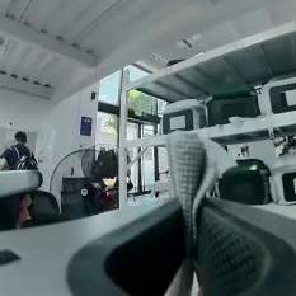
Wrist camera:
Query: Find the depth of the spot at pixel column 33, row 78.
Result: 3.60 meters
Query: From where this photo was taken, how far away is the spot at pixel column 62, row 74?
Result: 3.46 meters
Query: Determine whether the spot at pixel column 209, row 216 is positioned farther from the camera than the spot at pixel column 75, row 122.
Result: nope
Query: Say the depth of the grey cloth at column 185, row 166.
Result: 0.10 meters
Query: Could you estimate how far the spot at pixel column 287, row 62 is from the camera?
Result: 0.93 meters
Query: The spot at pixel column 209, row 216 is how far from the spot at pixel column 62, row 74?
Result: 4.02 meters
